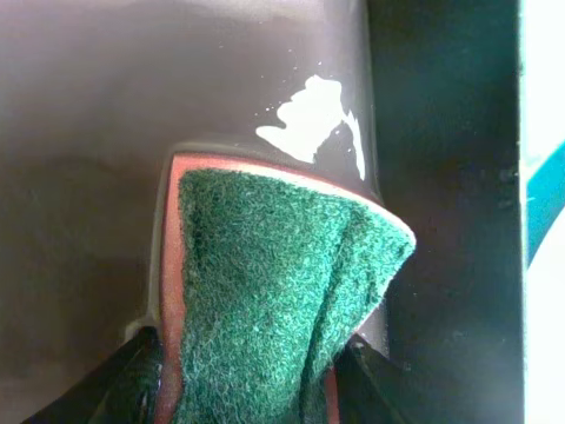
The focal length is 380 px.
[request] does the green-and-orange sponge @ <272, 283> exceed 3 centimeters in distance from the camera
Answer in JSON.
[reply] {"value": true}
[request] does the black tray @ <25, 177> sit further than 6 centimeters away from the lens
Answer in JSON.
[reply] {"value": true}
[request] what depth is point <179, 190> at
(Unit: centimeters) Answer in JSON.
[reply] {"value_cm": 7.5}
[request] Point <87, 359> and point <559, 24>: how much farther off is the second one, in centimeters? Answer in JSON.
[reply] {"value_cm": 2.2}
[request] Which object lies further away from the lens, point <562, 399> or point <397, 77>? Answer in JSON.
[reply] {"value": "point <562, 399>"}
